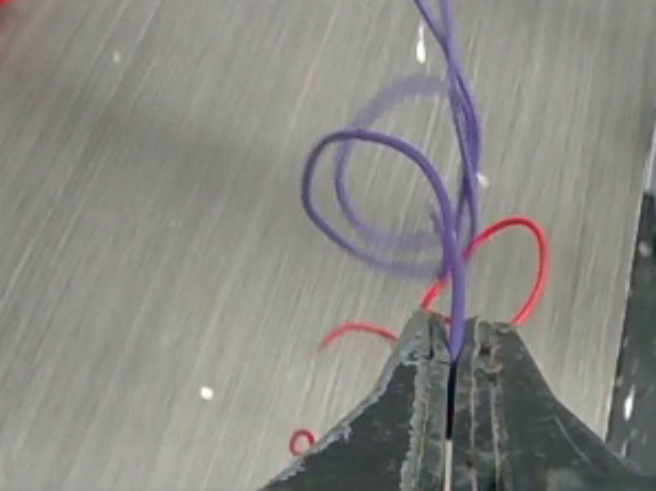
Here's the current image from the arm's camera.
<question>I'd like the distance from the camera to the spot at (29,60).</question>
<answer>approx. 471 millimeters</answer>
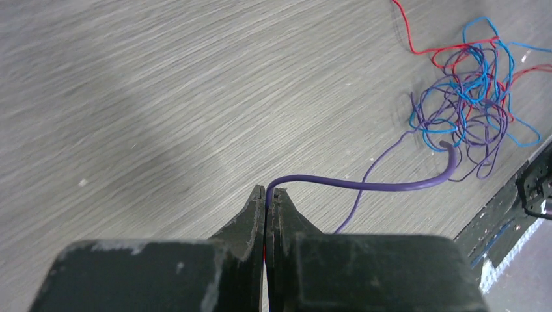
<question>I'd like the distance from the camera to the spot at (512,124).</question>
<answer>approx. 397 millimeters</answer>
